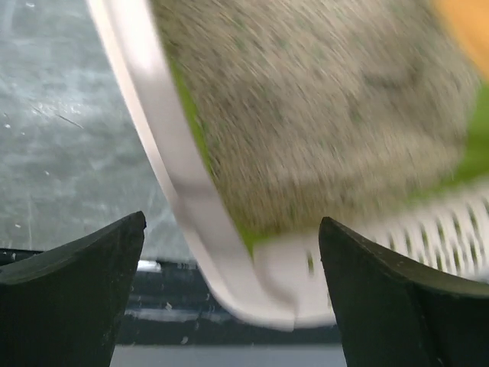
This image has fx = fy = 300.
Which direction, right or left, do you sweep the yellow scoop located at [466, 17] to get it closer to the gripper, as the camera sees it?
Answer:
Left
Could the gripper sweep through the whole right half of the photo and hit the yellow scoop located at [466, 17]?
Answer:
Yes
